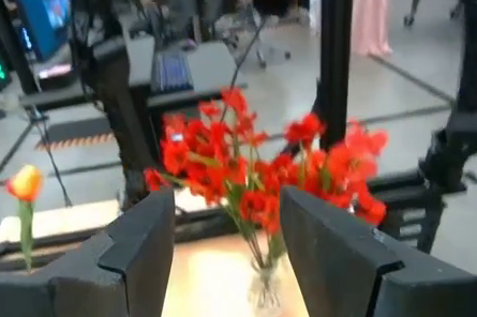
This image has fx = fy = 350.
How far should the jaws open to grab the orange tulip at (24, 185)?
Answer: Around 4cm across.
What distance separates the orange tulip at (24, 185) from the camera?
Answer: 41cm from the camera.
